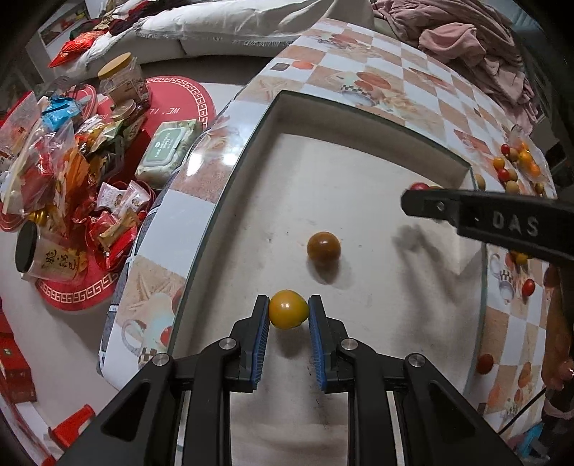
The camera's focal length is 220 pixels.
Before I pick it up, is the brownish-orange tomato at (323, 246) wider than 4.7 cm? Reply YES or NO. NO
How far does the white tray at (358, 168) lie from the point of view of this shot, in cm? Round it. Maybe 18 cm.
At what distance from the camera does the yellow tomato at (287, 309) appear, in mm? 107 mm from the camera.
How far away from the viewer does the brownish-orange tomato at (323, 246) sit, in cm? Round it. Depth: 14 cm.
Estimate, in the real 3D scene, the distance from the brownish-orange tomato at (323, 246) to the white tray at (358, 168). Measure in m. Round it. Estimated: 0.09 m.
